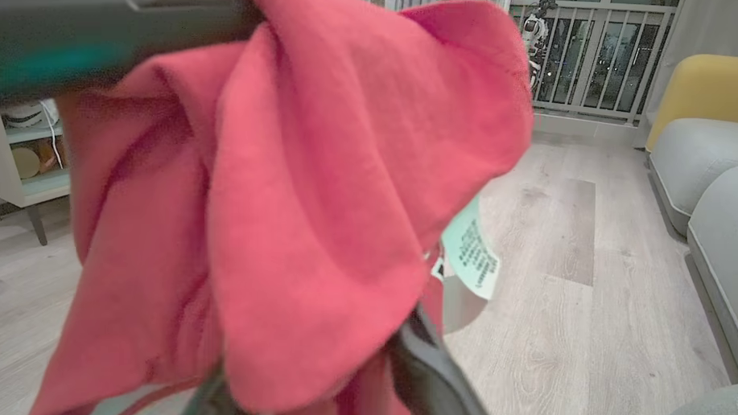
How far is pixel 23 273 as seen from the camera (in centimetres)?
104.6

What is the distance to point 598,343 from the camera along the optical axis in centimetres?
101.1

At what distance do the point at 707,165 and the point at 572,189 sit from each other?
0.640 meters

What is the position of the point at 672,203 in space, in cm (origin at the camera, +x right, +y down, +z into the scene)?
(122.7, -1.5, 173.6)

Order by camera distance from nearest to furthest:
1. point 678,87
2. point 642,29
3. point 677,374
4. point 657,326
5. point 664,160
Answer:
point 677,374, point 657,326, point 664,160, point 678,87, point 642,29

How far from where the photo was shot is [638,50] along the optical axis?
351.2 cm

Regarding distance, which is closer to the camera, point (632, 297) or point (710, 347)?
point (710, 347)

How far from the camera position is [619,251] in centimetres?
152.5

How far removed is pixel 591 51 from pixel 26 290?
4.206 metres

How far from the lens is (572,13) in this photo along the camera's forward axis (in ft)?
12.159

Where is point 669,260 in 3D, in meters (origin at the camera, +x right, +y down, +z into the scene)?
(1.045, 0.190, 1.483)

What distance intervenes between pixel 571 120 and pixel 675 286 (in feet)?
8.798

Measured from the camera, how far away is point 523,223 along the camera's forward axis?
5.536 ft

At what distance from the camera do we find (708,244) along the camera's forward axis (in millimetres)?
1300

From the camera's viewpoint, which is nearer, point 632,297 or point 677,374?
point 677,374

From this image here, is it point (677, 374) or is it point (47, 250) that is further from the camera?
point (47, 250)

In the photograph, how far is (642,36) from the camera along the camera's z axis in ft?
11.412

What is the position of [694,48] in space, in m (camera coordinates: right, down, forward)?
(2.337, -1.143, 3.111)

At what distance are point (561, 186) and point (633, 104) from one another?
1.952m

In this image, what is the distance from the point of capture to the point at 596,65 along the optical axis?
3.691 metres

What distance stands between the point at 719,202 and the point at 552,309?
27.81 inches

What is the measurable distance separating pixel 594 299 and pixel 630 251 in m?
0.460

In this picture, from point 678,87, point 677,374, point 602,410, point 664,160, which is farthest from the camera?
point 678,87
